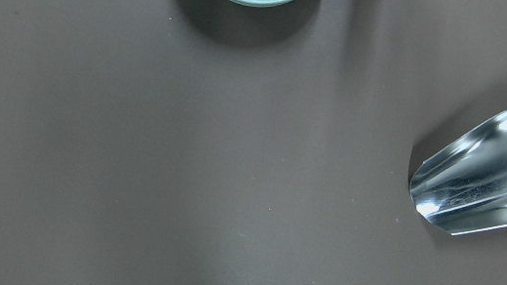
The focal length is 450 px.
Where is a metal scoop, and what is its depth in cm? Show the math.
Pixel: (493, 181)
Edges: (484, 121), (506, 226)
Span in pixels = √((506 - 484)² + (226 - 121)²) = 107 px
True span ≈ 9.3 cm
Distance from the camera = focal length × true span / span in pixels = 450 × 9.3 / 107 = 39.1 cm
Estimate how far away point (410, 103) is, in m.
0.410
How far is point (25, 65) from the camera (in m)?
0.388
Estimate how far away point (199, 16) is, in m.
0.400
